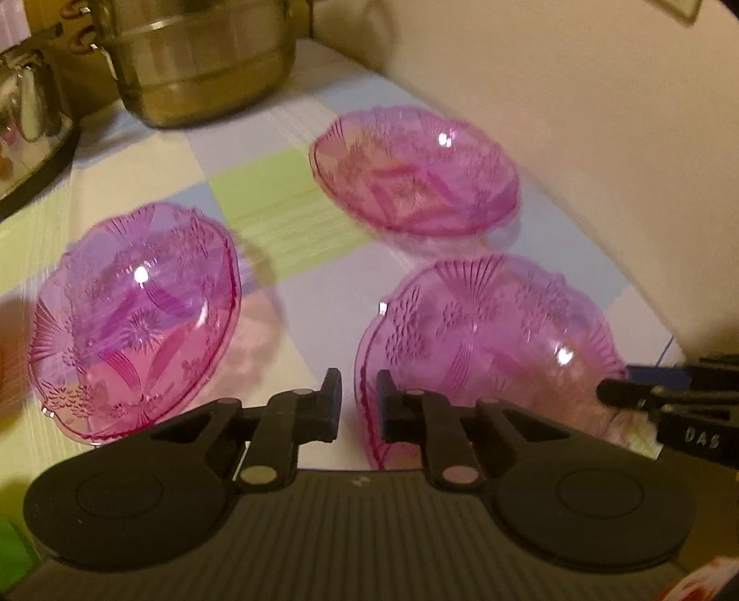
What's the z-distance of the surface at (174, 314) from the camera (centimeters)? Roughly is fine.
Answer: 23 cm
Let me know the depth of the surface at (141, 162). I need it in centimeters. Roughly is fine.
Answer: 32 cm
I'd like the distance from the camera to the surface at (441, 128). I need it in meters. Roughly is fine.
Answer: 0.31 m
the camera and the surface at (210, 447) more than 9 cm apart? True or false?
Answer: false
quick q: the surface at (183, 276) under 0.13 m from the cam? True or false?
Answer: false
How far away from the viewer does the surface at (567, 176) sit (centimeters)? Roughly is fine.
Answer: 29 cm
